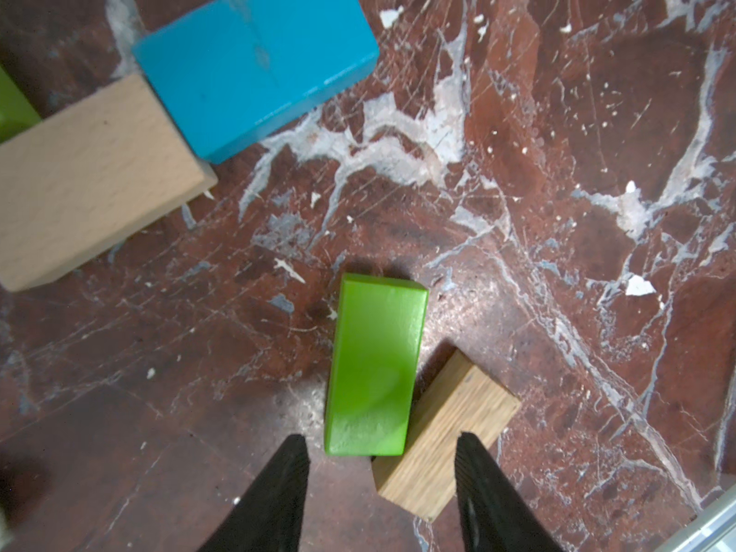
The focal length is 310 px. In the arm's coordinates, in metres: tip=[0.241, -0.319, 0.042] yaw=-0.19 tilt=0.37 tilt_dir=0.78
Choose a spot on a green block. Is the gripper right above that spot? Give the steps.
Green block: at (374, 363)
Spot straight below the gripper: (371, 416)
Gap right in the image ≈ 0.000 m
Gap up in the image ≈ 0.019 m
Image right, in the arm's axes = (cos(yaw), sin(yaw)) = (cos(-0.19), sin(-0.19)) = (0.982, -0.189)
Image up, in the arm's axes = (-sin(yaw), cos(yaw)) = (0.189, 0.982)
Move = gap right × image right + gap up × image up = 0.000 × (0.982, -0.189) + 0.019 × (0.189, 0.982) = (0.004, 0.019) m
Target = tip + move = (0.241, -0.319) + (0.004, 0.019) = (0.245, -0.300) m
Length of the move = √(0.004² + 0.019²) = 0.019 m
Lined up (within 0.02 m)? 0.019 < 0.02, so yes
